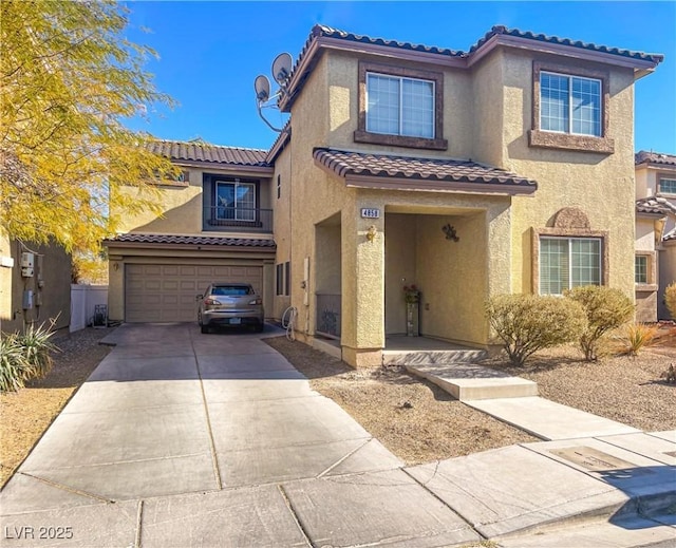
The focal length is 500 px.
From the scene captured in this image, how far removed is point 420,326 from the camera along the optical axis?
1296 cm

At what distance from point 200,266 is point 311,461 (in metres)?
15.4

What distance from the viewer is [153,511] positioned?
13.5 feet

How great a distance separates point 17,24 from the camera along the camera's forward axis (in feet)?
19.3

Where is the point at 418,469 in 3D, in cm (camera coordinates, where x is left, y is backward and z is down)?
(-80, -501, 194)

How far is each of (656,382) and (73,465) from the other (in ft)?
28.7

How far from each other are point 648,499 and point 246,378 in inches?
243

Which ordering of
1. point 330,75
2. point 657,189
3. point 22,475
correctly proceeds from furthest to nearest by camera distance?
point 657,189 > point 330,75 > point 22,475

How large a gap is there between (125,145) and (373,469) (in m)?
6.04

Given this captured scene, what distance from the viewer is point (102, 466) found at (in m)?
5.00

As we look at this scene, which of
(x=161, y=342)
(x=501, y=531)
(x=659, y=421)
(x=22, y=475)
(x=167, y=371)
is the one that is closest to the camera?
(x=501, y=531)

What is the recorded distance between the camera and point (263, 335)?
1505cm

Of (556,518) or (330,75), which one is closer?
(556,518)

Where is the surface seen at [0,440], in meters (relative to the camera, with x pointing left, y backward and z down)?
(3.75, -5.60, 1.85)

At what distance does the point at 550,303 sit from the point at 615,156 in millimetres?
5636

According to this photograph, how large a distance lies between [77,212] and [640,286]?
577 inches

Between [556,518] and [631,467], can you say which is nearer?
[556,518]

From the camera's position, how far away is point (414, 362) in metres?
9.65

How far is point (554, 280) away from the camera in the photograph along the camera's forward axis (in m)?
11.6

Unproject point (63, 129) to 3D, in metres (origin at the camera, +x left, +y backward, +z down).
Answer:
(3.61, -6.64, -1.90)

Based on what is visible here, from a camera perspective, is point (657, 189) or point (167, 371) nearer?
point (167, 371)

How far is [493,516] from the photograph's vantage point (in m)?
4.07

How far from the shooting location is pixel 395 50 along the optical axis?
11352 millimetres
